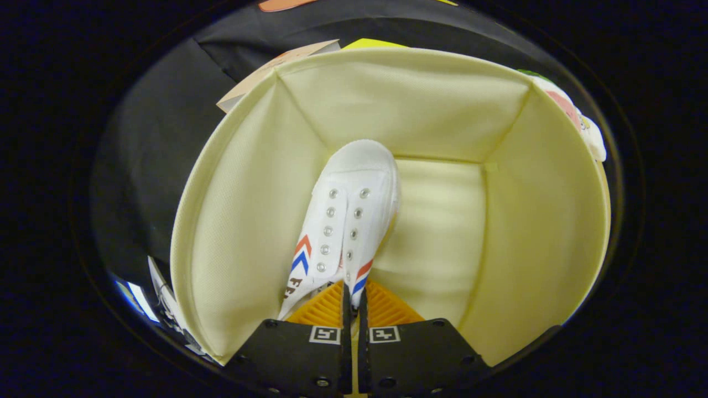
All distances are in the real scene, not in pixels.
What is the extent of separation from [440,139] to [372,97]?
0.282ft

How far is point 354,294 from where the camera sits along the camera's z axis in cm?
11.2

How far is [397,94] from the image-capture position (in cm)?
11.4

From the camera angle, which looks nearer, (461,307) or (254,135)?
(254,135)

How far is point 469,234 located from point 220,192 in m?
0.218

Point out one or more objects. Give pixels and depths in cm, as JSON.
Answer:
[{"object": "pale yellow fabric storage box", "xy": [232, 221], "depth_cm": 9.0}]

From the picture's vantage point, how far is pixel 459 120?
0.126 metres

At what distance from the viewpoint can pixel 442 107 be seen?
116 millimetres

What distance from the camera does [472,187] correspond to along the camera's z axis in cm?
18.1

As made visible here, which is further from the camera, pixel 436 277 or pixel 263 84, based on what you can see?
pixel 436 277

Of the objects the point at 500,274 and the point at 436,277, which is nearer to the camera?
the point at 500,274

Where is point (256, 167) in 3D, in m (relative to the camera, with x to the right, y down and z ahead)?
(-0.071, -0.029, 0.106)

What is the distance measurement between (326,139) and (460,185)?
6.54 inches

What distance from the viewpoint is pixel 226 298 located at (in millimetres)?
74

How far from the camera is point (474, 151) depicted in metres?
0.162

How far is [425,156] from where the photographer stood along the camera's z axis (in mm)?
194

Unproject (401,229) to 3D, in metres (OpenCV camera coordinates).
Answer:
(0.044, 0.031, 0.180)

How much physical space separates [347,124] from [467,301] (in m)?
0.246
